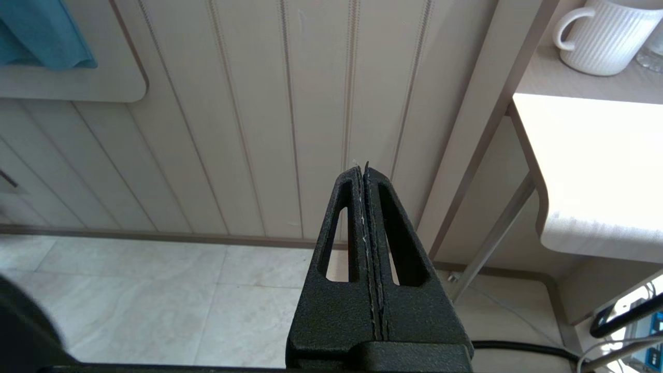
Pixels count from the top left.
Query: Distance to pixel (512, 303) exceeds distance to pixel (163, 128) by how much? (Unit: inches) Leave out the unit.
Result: 10.0
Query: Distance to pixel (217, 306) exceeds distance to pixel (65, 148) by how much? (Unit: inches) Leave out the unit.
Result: 5.9
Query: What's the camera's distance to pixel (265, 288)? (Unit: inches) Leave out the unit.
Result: 39.9
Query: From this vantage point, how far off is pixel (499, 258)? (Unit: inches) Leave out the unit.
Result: 41.3
